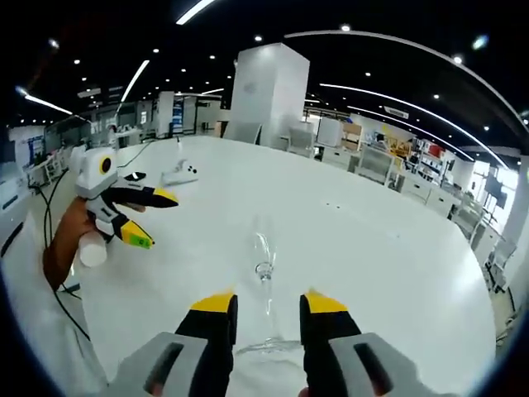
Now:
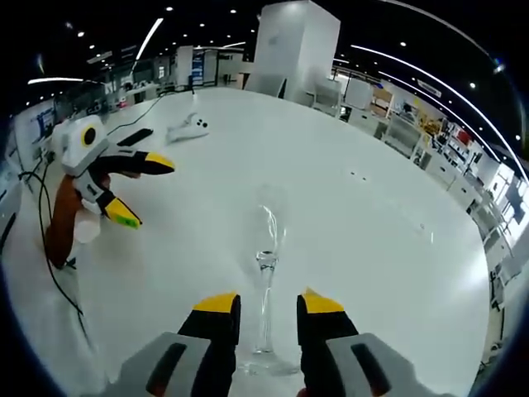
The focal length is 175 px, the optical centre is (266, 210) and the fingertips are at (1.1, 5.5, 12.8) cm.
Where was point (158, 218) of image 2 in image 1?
[161, 246]
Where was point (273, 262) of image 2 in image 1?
[270, 273]
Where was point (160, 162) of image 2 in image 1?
[166, 197]
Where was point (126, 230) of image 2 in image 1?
[134, 253]
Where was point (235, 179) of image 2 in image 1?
[227, 214]
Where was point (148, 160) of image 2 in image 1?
[155, 194]
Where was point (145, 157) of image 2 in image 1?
[152, 191]
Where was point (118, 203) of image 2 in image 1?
[133, 224]
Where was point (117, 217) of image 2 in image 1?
[132, 236]
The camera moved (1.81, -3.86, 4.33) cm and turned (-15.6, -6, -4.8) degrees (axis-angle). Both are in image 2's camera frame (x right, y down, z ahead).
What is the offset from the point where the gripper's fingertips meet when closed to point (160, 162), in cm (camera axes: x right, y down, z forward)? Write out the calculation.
Match in image 1: (166, 197)
Lens distortion: too large to triangulate
Estimated depth ≈ 20.8 cm
Right of the camera ≈ -14.9 cm
Down from the camera ≈ -6.7 cm
From the fingertips = (right, down, depth) - fingertips = (-14.9, -6.7, 20.8) - (1.1, 5.5, 12.8) = (-16.0, -12.2, 8.0) cm
Between the fingers? no
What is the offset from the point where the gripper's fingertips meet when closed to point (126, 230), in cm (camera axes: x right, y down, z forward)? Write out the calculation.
Match in image 1: (134, 253)
Lens distortion: large, but it has little effect on this depth
Corrected for the turn = (134, 253) rotated by (15.6, 6, 4.8) degrees = (162, 194)
Parallax in x = 162 - 126 = 36 px
Pixels from centre = 162 - 266 = -104 px
Depth = (focal length · move right - pixels from centre · move ahead) / parallax = (175 · 1.81 - (-104) · 4.33) / 36 = (316.75 - (-450.32)) / 36 = 767.07 / 36 = 21.3 cm
Right of the camera ≈ -22.3 cm
Down from the camera ≈ 3.2 cm
From the fingertips = (right, down, depth) - fingertips = (-22.3, 3.2, 21.3) - (1.1, 5.5, 12.8) = (-23.4, -2.3, 8.5) cm
Between the fingers? no
